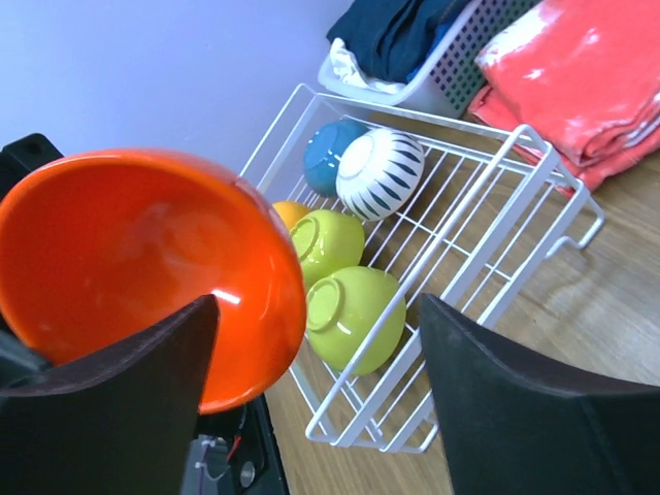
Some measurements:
is the white bowl near [382, 165] more than 0.2 m across

No

Direction in the image for moving the yellow bowl near [290, 210] to the lime green bowl near [347, 301]? Answer up or down.

Down

If the lime green bowl near [347, 301] were slid to the white bowl near [382, 165], which way would it move in the image, down or up?

Up

which way does the lime green bowl near [347, 301] move in the image to get to the blue bowl near [326, 146], up or down?

Up

